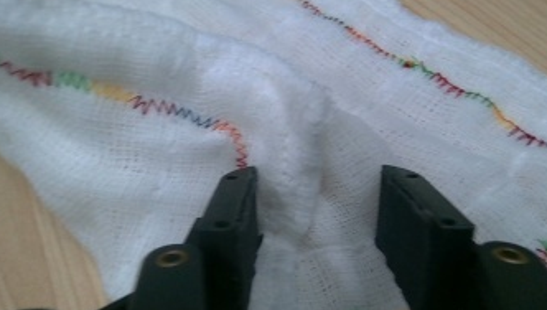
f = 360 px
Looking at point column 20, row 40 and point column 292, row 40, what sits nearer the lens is point column 20, row 40.
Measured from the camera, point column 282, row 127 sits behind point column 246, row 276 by 2.8 cm.
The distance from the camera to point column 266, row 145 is 9.9 cm.
